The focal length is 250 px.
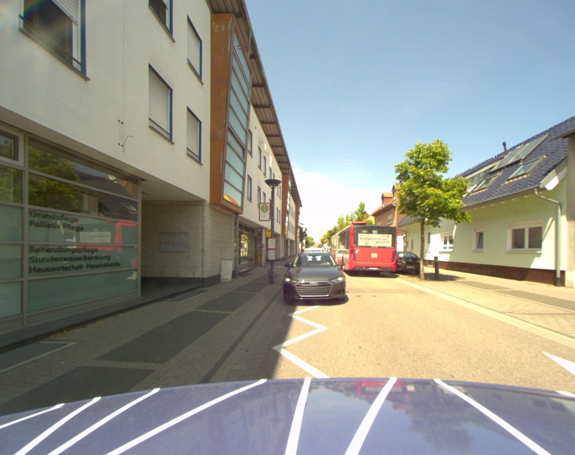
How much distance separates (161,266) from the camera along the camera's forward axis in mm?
9423

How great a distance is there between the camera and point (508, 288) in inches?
387

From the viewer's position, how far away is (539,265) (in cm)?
1013

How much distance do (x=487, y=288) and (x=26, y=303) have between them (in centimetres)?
1374

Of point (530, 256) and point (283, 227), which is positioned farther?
point (283, 227)

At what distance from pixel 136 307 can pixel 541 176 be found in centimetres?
1557

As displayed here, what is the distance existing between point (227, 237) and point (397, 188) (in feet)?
29.3

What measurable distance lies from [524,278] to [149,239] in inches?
640

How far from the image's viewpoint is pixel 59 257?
4.80m

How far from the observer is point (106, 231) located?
5.80 m

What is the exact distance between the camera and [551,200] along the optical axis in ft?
32.4

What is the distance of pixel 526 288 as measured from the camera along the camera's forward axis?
31.6 ft

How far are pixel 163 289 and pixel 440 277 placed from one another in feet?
46.1

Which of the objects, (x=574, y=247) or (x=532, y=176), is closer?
(x=574, y=247)

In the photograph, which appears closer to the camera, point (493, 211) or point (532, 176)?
point (532, 176)

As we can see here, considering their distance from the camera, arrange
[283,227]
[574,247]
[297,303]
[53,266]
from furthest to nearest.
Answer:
[283,227], [574,247], [297,303], [53,266]

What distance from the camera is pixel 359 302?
7344mm

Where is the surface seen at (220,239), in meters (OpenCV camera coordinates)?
(-2.75, 0.54, 10.78)

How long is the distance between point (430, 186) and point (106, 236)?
12.5 meters

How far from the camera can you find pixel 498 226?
502 inches

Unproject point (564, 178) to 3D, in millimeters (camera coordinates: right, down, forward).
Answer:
(10981, -1922, 9345)

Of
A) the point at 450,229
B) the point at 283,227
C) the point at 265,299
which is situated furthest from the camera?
the point at 283,227

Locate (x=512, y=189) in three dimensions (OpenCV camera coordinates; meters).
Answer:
(10.83, -1.83, 11.49)
